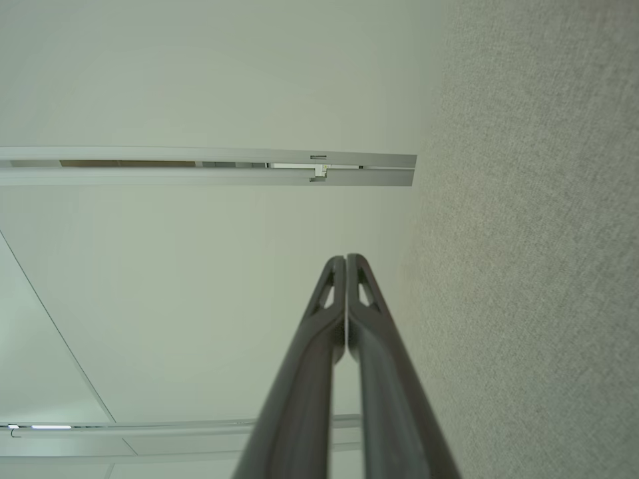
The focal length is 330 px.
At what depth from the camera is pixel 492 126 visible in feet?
0.74

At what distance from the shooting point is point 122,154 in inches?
27.93

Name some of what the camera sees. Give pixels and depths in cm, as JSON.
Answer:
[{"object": "rail", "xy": [175, 167], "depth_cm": 73.4}]

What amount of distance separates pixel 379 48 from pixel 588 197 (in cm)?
58.0

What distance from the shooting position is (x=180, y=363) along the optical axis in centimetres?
106.9

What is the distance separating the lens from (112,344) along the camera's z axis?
1.01 metres

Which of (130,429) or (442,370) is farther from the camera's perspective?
(130,429)

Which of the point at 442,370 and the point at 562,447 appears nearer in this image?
the point at 562,447

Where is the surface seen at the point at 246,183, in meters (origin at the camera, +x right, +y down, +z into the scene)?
(-0.165, -0.127, 0.759)

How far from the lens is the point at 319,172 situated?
29.38 inches

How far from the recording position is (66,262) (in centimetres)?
84.6

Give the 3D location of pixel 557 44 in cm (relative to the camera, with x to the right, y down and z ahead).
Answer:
(12.6, -10.4, 16.4)

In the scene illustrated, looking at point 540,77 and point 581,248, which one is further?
point 540,77

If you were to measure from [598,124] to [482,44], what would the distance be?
13.9 cm

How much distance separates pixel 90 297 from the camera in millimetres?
907

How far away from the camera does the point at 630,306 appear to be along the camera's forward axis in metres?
0.13

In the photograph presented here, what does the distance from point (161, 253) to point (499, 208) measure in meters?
0.82

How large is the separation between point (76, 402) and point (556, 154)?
4.910ft
